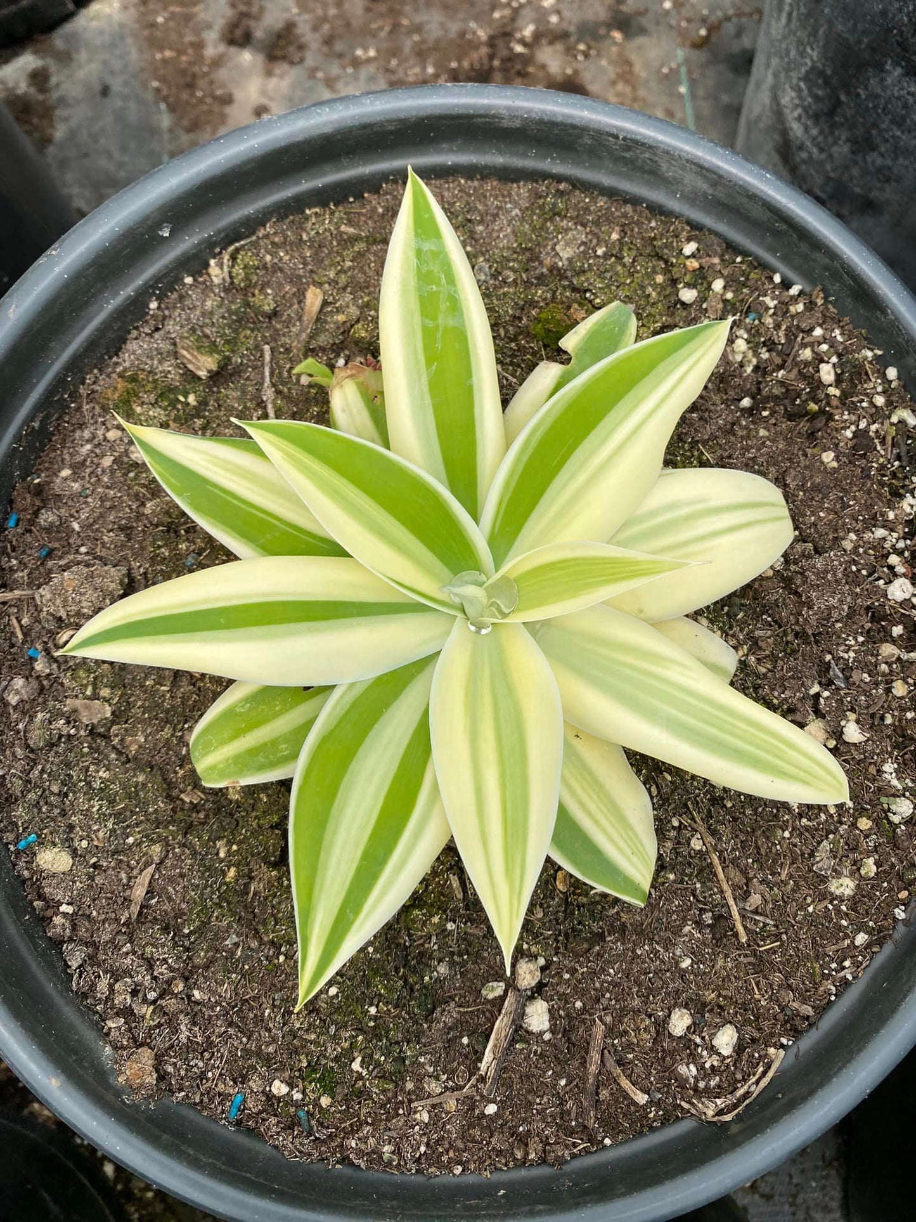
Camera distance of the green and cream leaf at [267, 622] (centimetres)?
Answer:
I'd say 29.6 centimetres.
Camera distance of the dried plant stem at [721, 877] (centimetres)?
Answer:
I'd say 37.8 centimetres.
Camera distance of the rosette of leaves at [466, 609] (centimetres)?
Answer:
I'd say 30.4 centimetres.
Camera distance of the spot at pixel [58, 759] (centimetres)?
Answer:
I'd say 38.3 centimetres.
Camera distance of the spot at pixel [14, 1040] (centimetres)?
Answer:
I'd say 35.1 centimetres.
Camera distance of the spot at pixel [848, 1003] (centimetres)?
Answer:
I'd say 37.1 centimetres.
